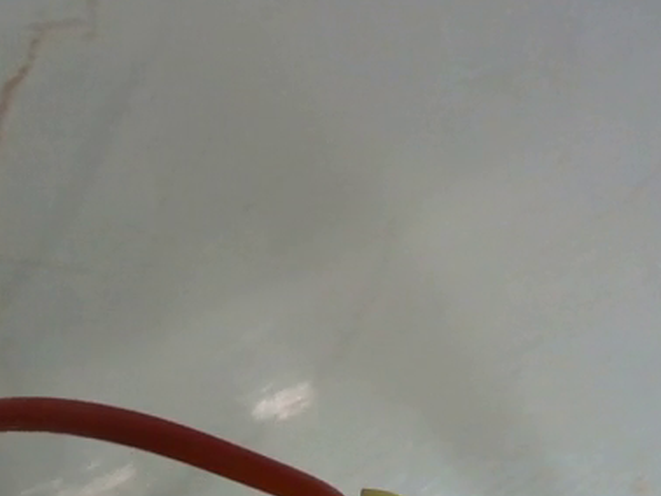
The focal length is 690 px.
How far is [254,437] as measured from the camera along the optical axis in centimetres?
13.6

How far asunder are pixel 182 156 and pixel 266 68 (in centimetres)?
2.2

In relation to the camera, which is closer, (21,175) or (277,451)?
(21,175)

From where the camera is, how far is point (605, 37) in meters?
0.154

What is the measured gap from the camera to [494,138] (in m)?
0.146

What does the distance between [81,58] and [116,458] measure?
2.77 inches

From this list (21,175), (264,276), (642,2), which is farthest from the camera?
(642,2)

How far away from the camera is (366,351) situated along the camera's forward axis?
0.143 m

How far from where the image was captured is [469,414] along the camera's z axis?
0.157 m

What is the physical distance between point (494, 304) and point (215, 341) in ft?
0.210

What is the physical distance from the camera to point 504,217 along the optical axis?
151mm

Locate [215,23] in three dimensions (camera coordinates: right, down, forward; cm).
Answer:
(-1.9, -3.8, 11.9)

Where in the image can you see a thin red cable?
[133,425]

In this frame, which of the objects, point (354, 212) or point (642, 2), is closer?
point (354, 212)

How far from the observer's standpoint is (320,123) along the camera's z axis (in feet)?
0.425

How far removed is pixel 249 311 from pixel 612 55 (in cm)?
10.0

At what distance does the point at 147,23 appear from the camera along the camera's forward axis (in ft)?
0.375

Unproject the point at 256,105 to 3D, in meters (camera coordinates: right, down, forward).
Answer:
(-0.013, -0.025, 0.124)
